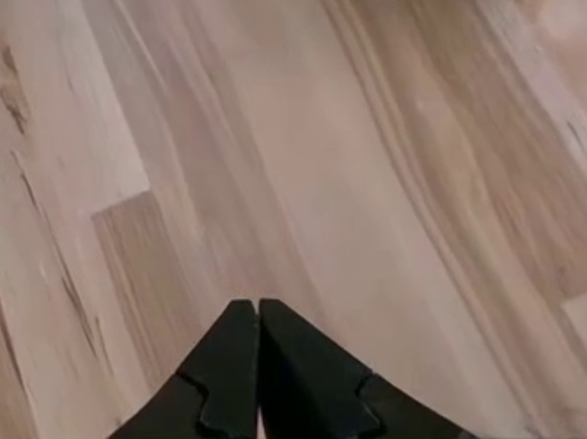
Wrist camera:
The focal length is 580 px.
**Question:** What's the z-distance of the spot at pixel (417, 409) from the camera in cm?
**Answer:** 6.7 cm

**Question:** What's the z-distance of the spot at pixel (582, 108) from the camera in cm?
**Answer:** 24.9 cm

**Question:** What's the z-distance of the spot at pixel (313, 395) from the camera in cm?
**Answer:** 6.9 cm

**Question:** What's the z-distance of the spot at pixel (57, 110) from the camera in cm?
**Answer:** 26.8 cm

